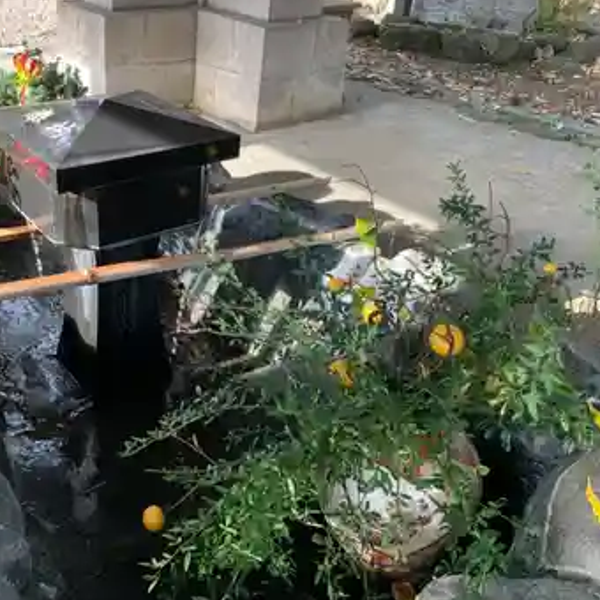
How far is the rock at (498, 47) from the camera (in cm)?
669.1
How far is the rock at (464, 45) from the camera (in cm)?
675.8
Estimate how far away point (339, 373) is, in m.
1.755
